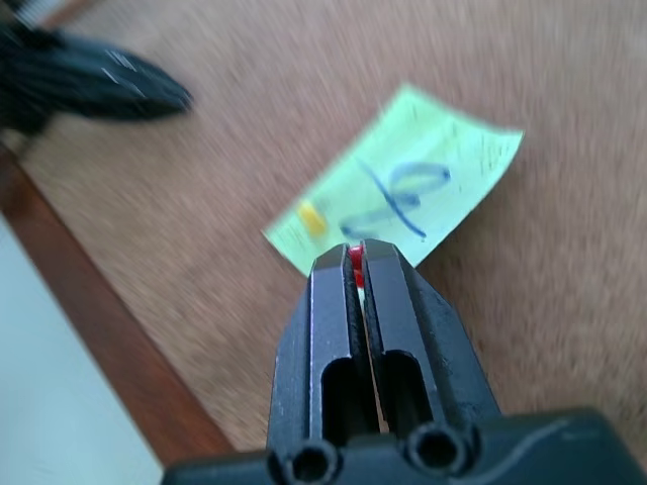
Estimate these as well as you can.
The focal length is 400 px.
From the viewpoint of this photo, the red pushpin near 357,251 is 105 mm away.
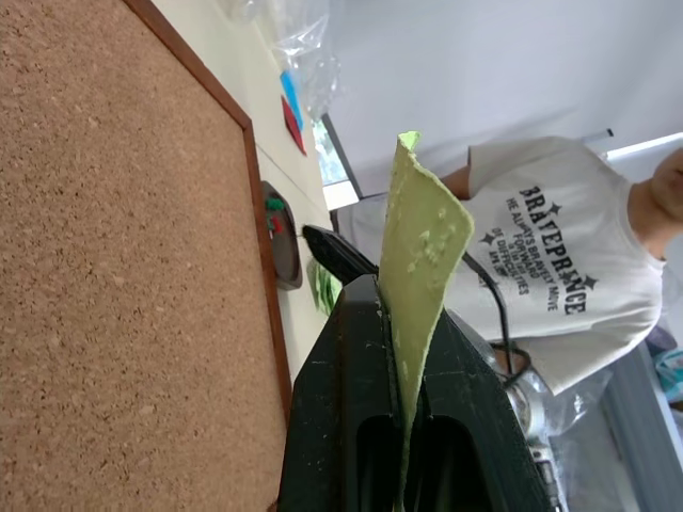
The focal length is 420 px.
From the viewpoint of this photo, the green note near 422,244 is 66 mm away.
